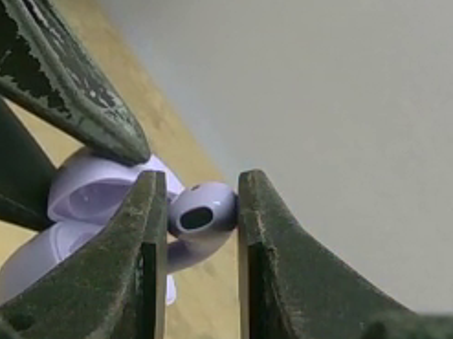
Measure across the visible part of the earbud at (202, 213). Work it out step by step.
True size: about 1.6 cm
Opposite edges: (201, 260), (204, 183)
Size in pixels = sqrt((204 - 201)^2 + (260 - 183)^2) = 77 px
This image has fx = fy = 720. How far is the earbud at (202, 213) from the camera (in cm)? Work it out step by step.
Distance = focal length * true size / size in pixels = 720 * 1.6 / 77 = 15.0 cm
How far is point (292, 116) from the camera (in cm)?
63.6
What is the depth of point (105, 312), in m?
0.076
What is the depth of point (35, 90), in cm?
14.2
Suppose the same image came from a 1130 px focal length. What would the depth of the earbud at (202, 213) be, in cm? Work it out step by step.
Distance = focal length * true size / size in pixels = 1130 * 1.6 / 77 = 23.5 cm
